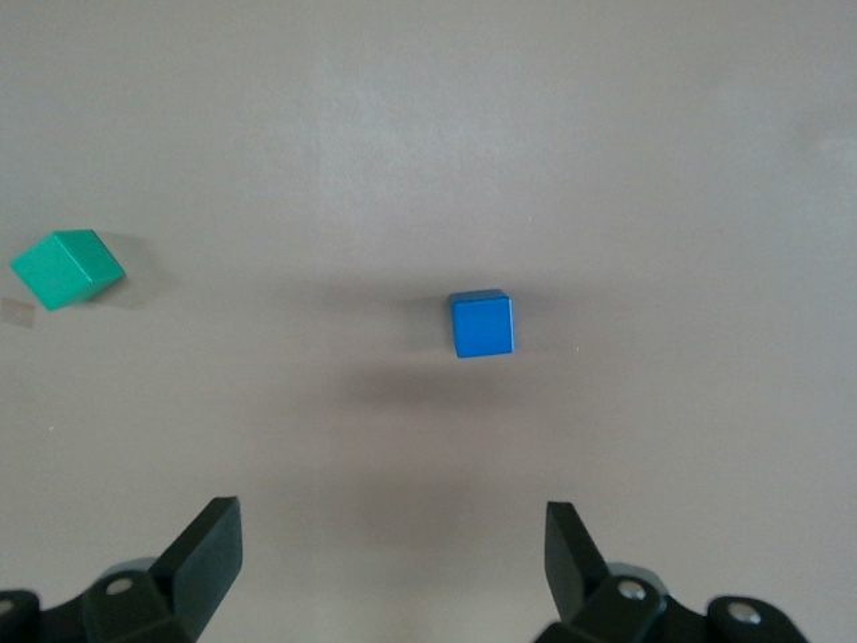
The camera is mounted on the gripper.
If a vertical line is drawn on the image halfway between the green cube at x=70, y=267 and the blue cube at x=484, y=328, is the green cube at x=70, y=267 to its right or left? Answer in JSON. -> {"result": "left"}
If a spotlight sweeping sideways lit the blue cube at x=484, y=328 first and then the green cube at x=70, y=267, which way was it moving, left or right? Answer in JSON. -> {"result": "left"}
